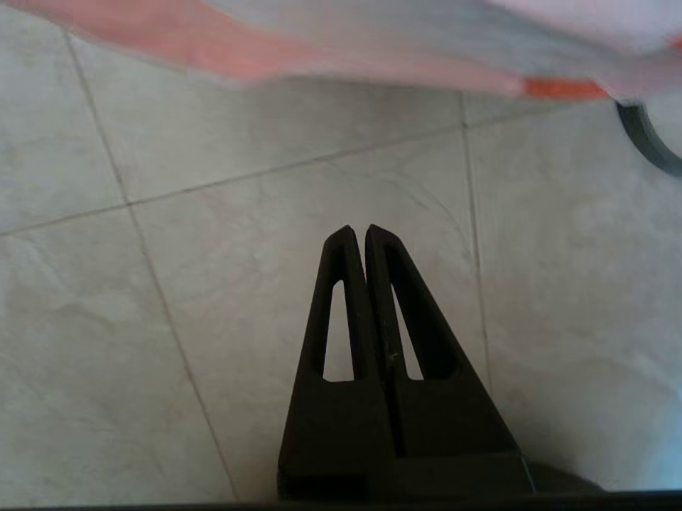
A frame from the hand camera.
(1) How far is the surface at (575, 278) from where the picture was taken (centimetres)?
Solution: 49.5 cm.
(2) So is the surface at (226, 138) further from the camera than 20 cm, would you say? Return a boolean.
Solution: True
(3) Let me know the depth of the surface at (102, 79). Measure in centimetres.
Solution: 36.0 cm.
